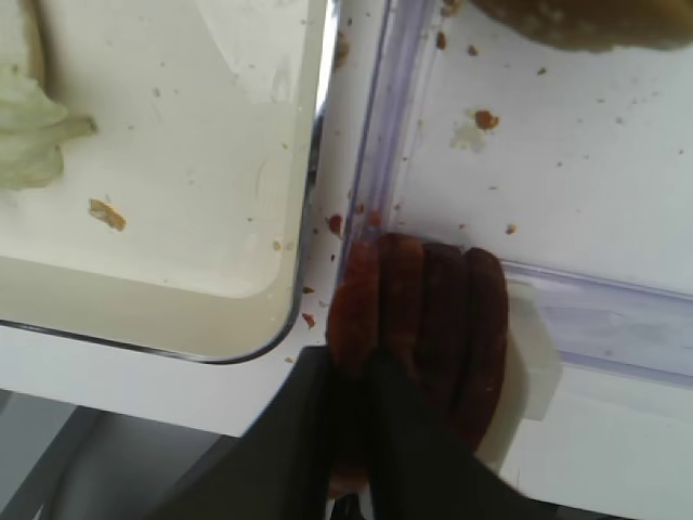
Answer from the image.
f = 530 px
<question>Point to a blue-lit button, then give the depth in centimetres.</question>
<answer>The camera can't see the blue-lit button from here.</answer>
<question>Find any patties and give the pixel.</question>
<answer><422, 326></answer>
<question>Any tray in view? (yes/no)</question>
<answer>Yes</answer>
